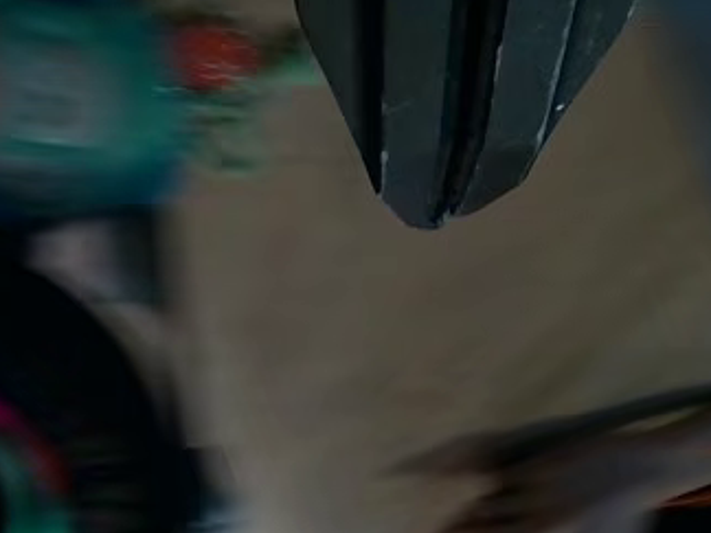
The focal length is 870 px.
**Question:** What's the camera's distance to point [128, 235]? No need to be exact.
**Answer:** Relative to the camera, point [128, 235] sits at a depth of 27 centimeters.

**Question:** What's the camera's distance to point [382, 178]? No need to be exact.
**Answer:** Relative to the camera, point [382, 178] sits at a depth of 9 centimeters.

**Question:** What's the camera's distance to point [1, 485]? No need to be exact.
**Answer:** Relative to the camera, point [1, 485] sits at a depth of 21 centimeters.

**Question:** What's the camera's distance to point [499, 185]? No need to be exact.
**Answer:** Relative to the camera, point [499, 185] sits at a depth of 10 centimeters.

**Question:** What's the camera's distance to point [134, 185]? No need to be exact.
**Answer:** Relative to the camera, point [134, 185] sits at a depth of 24 centimeters.

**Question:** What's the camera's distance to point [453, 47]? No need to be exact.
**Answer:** Relative to the camera, point [453, 47] sits at a depth of 8 centimeters.

